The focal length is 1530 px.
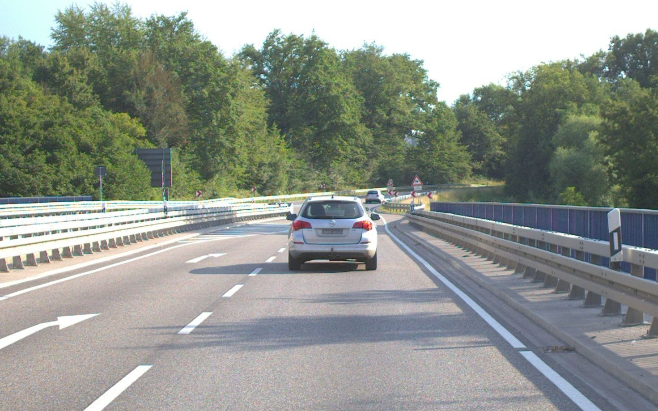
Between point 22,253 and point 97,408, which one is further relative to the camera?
point 22,253

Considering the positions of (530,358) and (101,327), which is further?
(101,327)

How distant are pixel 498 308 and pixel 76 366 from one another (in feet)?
24.4

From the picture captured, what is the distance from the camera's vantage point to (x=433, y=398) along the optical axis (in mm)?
11151

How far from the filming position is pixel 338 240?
1146 inches

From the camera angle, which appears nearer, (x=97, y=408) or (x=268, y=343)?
(x=97, y=408)

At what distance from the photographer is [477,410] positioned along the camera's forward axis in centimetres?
1068

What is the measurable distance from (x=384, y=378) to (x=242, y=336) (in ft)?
11.7

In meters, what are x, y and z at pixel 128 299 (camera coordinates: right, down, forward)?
(-2.64, 1.23, 20.24)

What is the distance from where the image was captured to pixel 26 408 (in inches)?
417

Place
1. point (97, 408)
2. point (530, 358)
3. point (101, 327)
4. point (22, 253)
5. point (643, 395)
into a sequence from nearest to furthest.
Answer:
point (97, 408), point (643, 395), point (530, 358), point (101, 327), point (22, 253)

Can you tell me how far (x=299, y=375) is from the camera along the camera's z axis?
1245cm

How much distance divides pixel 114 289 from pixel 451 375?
34.0ft

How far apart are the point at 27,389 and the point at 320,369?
2545 mm

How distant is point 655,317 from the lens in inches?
638

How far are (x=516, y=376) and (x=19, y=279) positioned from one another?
43.0 feet

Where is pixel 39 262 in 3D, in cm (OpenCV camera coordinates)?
(-521, 103, 2769)

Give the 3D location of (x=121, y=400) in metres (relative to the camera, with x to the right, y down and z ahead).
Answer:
(-1.49, 1.39, 11.04)

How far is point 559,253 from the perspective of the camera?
70.7 feet

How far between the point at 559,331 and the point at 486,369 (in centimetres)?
320

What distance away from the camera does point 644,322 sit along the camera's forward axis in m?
15.8

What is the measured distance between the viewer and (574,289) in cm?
2087

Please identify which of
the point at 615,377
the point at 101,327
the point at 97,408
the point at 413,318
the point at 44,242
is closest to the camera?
the point at 97,408
